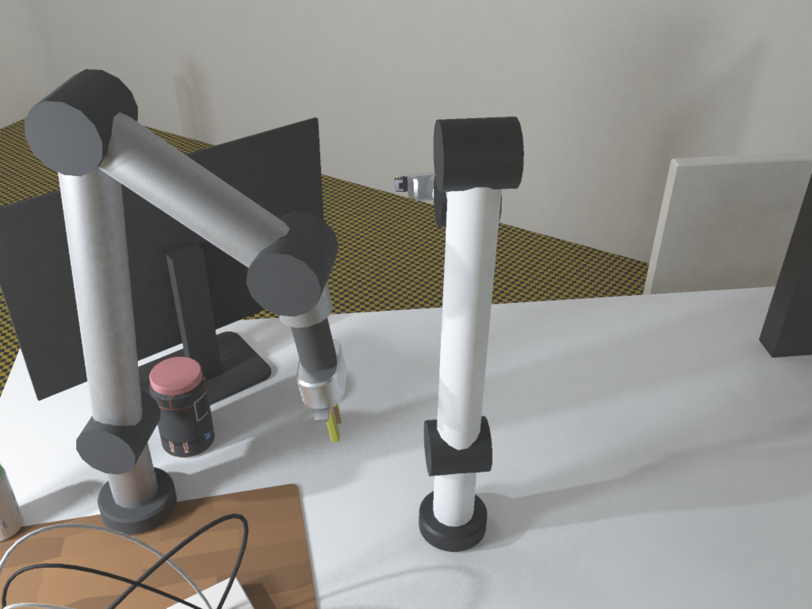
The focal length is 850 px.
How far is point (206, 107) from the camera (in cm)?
370.7
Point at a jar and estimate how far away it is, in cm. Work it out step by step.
Location: (182, 407)
Opposite edges: (173, 357), (189, 456)
Apparent size = √((189 − 173)² + (456 − 357)²) = 100 px
Actual size ≈ 16.7 cm
Depth = focal length × actual size ÷ apparent size = 850 × 16.7 ÷ 100 = 141.9 cm
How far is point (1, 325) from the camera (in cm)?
270.9
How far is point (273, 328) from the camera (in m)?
1.70
